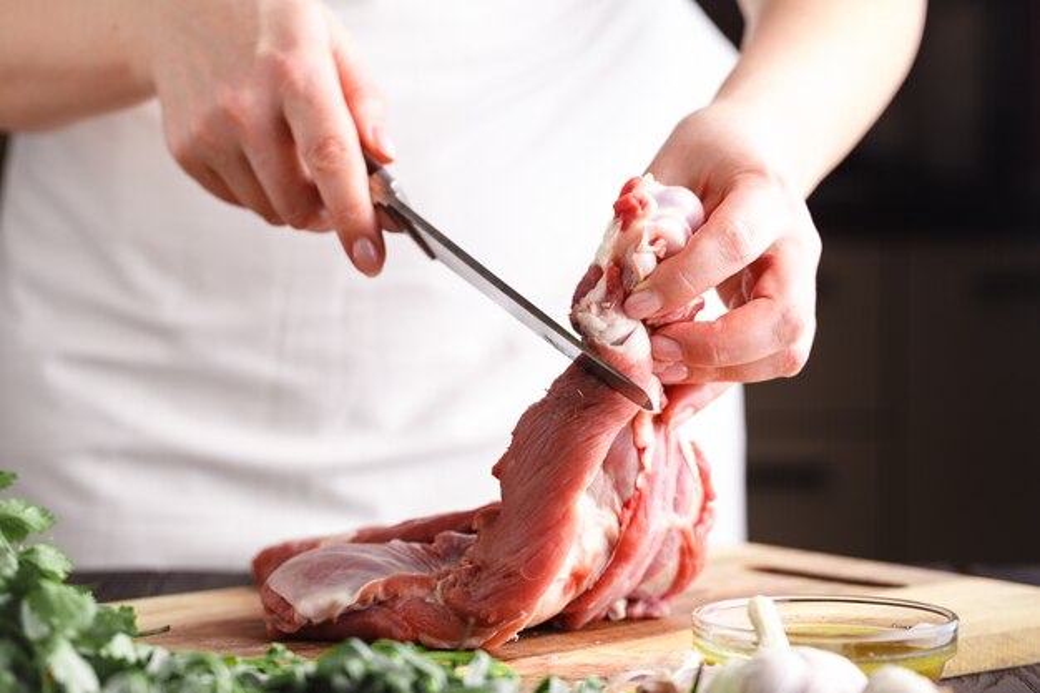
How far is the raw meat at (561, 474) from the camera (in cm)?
92.2
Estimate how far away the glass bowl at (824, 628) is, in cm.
87.2
